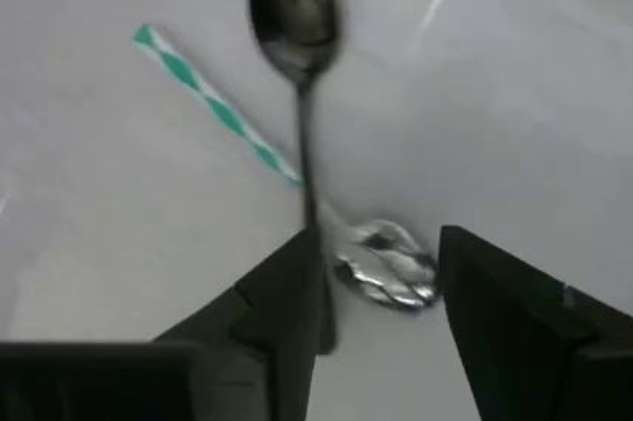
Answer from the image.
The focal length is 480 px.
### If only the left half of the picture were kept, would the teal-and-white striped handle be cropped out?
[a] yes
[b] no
b

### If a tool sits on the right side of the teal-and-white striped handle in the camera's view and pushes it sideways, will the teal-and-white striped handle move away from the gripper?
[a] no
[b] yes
b

